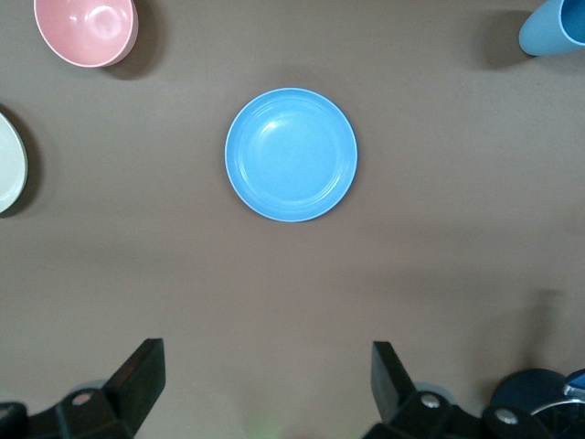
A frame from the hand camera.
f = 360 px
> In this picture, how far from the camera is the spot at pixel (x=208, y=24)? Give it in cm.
About 51.9 cm.
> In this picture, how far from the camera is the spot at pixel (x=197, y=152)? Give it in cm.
About 56.0 cm.
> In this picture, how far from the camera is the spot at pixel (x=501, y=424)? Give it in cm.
About 9.3 cm.
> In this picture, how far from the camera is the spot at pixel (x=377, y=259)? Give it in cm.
About 58.2 cm.
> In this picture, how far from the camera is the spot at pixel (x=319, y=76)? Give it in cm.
About 52.8 cm.
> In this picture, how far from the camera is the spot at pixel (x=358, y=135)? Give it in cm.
About 54.3 cm.
